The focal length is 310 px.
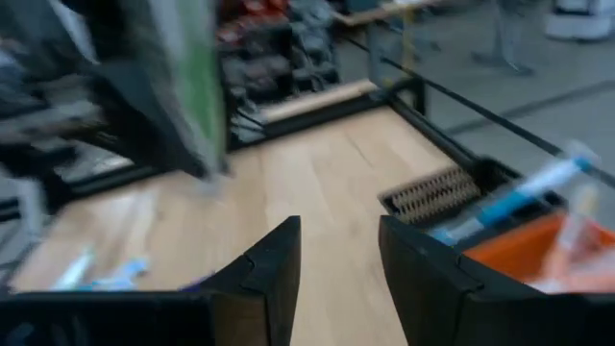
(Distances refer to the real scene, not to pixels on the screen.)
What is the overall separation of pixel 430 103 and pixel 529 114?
26.31 inches

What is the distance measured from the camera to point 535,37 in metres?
3.08

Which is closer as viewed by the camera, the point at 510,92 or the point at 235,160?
the point at 235,160

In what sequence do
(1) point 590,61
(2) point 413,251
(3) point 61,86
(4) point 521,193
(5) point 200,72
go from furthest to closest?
(1) point 590,61
(4) point 521,193
(3) point 61,86
(5) point 200,72
(2) point 413,251

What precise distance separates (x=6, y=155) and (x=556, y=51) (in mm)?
3615

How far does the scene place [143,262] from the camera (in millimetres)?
452

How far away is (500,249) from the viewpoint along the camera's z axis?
10.99 inches

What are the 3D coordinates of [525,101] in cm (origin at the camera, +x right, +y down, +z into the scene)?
(151.2, -51.5, 215.9)

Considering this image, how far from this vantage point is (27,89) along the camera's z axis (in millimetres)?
160

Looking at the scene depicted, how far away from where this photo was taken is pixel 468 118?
2.14m

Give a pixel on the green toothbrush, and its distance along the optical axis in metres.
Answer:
[197, 86], 0.107 metres

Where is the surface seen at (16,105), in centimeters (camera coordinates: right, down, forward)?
(-15.3, -3.7, 16.2)

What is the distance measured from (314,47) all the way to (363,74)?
3.543 feet

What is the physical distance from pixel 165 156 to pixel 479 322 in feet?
0.51

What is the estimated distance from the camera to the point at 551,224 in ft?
0.92

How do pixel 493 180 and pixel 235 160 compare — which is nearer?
pixel 493 180

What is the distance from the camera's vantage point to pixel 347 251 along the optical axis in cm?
38.7

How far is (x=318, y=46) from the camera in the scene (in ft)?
6.98
